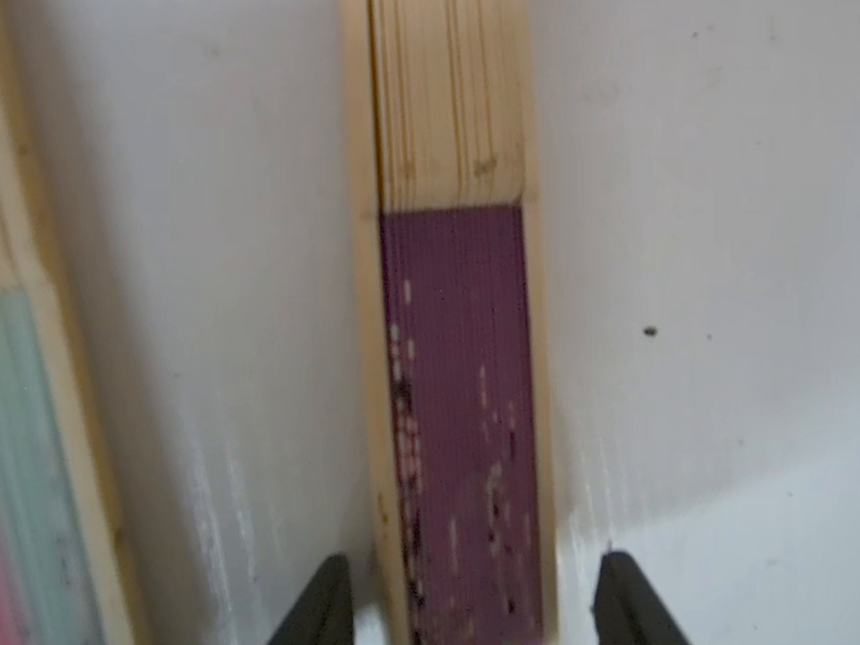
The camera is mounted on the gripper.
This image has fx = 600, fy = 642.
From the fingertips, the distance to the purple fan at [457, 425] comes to 2.8 cm.
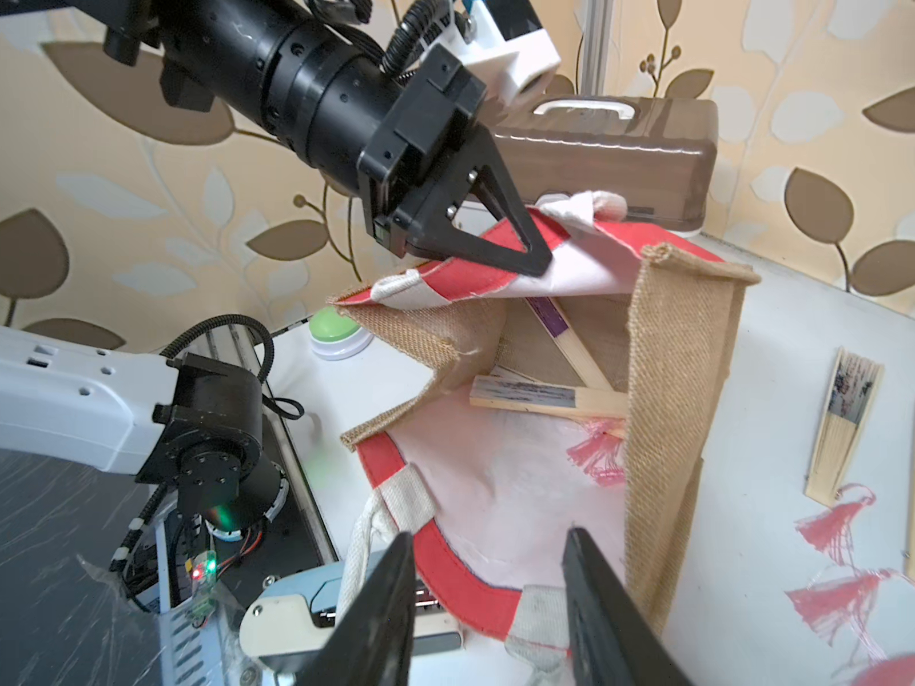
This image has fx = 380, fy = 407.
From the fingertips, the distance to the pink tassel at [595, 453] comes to 32.1 cm.
